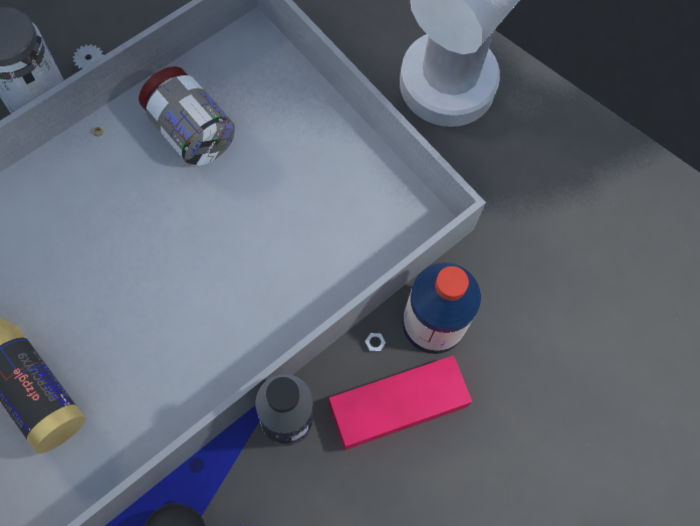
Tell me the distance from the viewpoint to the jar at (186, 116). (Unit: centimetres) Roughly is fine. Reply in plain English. Estimated at 94 cm.
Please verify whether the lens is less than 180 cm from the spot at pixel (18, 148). Yep.
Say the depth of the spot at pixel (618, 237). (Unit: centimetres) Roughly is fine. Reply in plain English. Its depth is about 99 cm.
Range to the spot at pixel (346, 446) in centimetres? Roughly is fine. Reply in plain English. That's 87 cm.
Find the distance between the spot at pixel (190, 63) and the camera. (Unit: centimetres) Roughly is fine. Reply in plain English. Its depth is about 105 cm.
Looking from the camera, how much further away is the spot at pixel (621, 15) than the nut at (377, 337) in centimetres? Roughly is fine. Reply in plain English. Roughly 111 cm.
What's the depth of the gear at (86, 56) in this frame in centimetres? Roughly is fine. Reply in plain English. Close to 104 cm.
